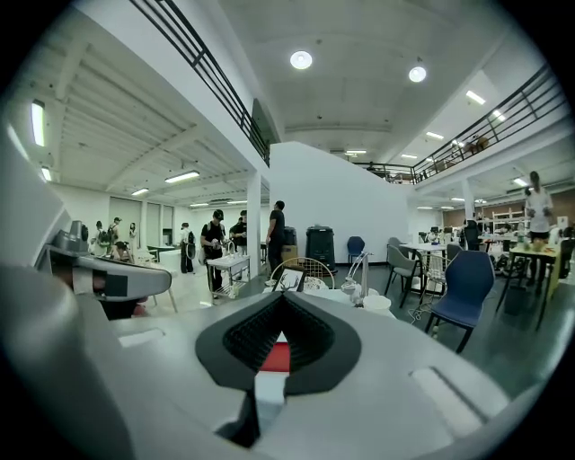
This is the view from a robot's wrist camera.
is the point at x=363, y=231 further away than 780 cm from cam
no
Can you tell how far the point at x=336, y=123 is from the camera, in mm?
4477 mm from the camera.
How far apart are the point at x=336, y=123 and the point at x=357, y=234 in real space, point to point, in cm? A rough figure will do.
The distance is about 451 cm.
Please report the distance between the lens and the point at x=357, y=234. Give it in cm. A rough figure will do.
Maybe 317 cm.
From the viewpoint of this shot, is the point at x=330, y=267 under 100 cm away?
no
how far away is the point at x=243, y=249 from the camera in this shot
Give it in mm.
It's 3279 mm away.
